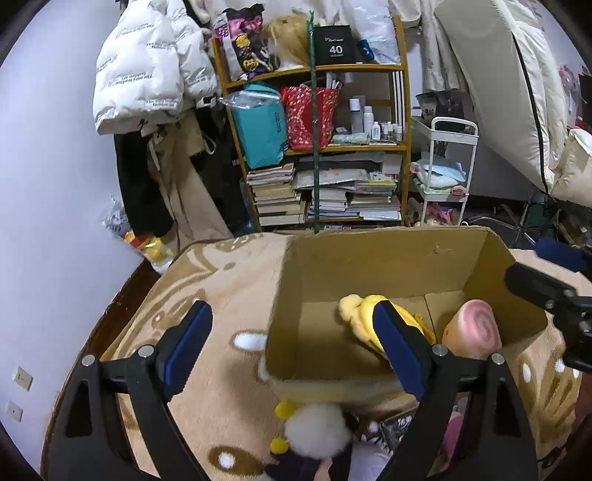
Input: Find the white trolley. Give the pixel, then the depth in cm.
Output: column 444, row 177, 67.3 centimetres
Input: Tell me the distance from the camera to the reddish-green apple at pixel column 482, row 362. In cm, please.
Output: not visible
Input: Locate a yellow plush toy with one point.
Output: column 360, row 315
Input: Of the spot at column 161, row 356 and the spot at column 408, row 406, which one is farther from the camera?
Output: the spot at column 408, row 406
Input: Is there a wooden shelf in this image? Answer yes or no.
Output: yes
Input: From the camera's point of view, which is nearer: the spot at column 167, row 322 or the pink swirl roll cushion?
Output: the pink swirl roll cushion
